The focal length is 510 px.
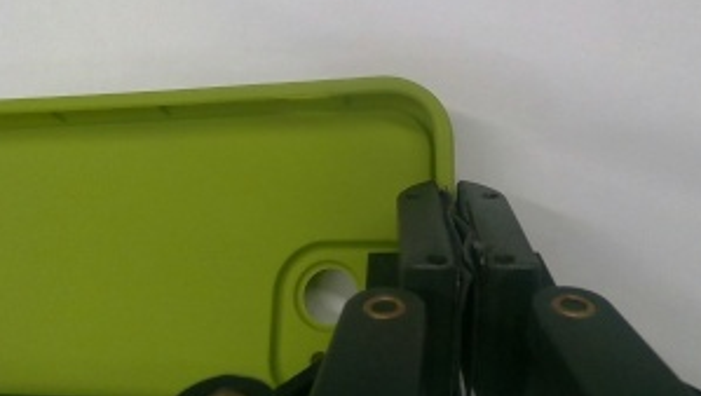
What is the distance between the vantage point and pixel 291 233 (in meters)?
0.104

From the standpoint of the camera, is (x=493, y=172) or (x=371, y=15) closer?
(x=493, y=172)

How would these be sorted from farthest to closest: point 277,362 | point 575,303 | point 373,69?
point 373,69 → point 277,362 → point 575,303

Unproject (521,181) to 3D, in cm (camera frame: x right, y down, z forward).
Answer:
(4.4, -0.4, 12.8)

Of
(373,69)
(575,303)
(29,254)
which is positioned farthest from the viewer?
(373,69)

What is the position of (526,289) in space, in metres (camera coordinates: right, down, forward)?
(0.024, 0.012, 0.067)

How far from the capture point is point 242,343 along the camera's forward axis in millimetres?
102

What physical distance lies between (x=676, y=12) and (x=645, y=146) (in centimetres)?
4.4

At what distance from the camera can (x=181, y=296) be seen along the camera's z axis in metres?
0.107

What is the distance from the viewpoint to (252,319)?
103mm

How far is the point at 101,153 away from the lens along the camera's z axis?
127 mm

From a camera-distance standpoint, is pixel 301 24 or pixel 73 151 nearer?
pixel 73 151

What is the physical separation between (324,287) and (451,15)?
3.59 inches

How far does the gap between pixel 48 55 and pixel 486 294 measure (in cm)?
16.6

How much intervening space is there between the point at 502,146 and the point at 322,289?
6.2 cm

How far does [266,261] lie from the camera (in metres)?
0.104

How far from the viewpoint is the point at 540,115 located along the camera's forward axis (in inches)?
5.23

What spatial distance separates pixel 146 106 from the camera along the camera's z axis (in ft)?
0.375

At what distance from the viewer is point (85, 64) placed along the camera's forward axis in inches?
6.60

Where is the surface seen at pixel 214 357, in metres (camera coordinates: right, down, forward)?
(-0.026, 0.031, 0.103)

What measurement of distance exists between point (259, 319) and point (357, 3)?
102 mm

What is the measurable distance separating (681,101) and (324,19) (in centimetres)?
10.4
